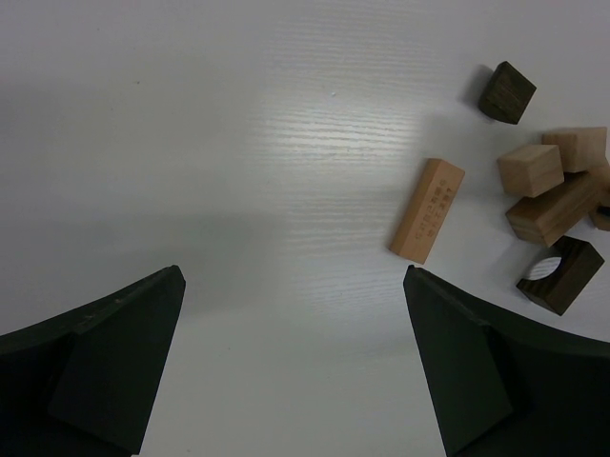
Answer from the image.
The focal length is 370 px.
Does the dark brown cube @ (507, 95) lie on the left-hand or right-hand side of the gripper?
Right
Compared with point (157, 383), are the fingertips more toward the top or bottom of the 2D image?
Top
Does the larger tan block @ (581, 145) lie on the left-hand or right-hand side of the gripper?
Right
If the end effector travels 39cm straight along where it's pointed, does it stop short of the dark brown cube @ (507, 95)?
Nope
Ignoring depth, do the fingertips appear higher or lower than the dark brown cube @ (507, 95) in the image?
Lower
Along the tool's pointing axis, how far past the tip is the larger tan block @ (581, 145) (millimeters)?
140mm
